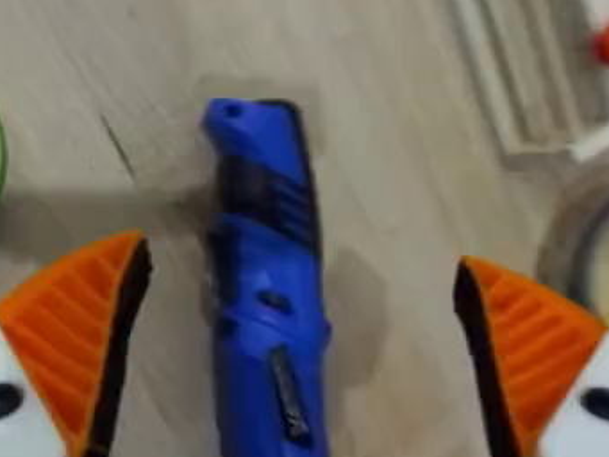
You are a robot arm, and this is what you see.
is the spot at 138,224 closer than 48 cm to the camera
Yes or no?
yes
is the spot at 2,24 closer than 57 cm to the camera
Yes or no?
yes
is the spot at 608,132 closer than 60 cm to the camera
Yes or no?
yes
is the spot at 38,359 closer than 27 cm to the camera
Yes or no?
yes
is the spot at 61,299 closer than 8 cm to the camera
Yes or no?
no
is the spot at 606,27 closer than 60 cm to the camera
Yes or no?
yes
